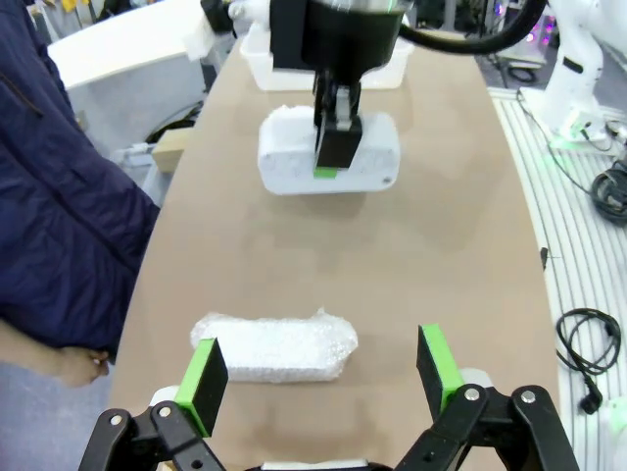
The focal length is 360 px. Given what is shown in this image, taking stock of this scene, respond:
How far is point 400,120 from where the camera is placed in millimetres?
608

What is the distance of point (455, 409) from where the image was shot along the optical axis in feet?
0.283

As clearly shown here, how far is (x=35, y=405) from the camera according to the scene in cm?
128.3

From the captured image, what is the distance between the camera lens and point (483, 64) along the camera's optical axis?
2156 millimetres

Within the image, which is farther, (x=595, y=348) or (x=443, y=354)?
(x=595, y=348)

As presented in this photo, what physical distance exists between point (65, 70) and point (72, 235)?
0.983m

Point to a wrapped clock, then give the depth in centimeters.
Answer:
[274, 345], 35.0 centimeters

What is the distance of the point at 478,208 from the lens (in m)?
0.500

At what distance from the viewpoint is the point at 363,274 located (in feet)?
1.530

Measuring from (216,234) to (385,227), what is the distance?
0.819ft

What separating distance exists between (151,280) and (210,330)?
0.616 ft

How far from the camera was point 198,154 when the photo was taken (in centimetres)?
61.3

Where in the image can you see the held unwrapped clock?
(377, 158)

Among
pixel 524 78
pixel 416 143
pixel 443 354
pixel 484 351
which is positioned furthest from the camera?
pixel 524 78

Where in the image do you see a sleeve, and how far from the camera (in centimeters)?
[59,206], 46.0 centimeters

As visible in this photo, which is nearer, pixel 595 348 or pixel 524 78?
pixel 595 348

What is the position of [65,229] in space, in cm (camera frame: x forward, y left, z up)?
(47.2, 40.2, 2.0)

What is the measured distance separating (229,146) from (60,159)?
301mm

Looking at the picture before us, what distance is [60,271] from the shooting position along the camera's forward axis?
472 mm

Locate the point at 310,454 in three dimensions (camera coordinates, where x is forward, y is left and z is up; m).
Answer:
(0.357, 0.007, -0.243)
